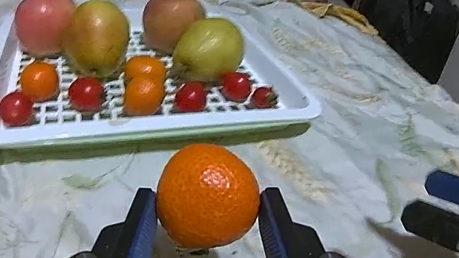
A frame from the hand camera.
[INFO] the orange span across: 4cm
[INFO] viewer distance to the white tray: 24cm
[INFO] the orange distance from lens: 11cm
